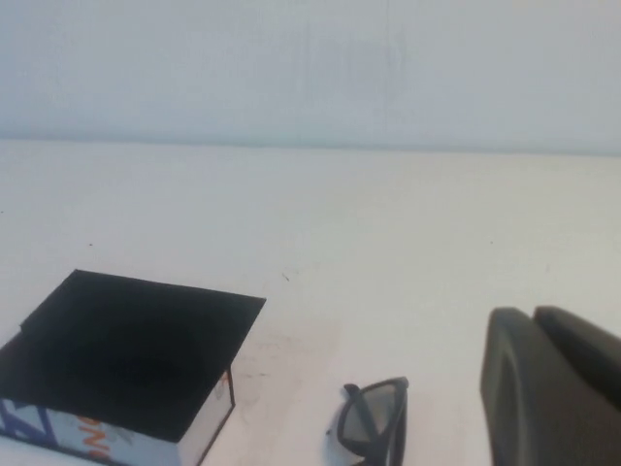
Operator: What's the camera's distance to the spot at (x=472, y=343) in centimeters?
Robot: 44.3
Operator: The spot at (x=170, y=452) and the spot at (x=177, y=48): which of them is farther from the lens?
Robot: spot at (x=177, y=48)
Operator: quick q: the spot at (x=330, y=295) farther from cam than the spot at (x=420, y=198)? (yes/no)
Robot: no
Operator: In this picture, how far from the camera is the spot at (x=599, y=351) in centimeters?
Robot: 9.6
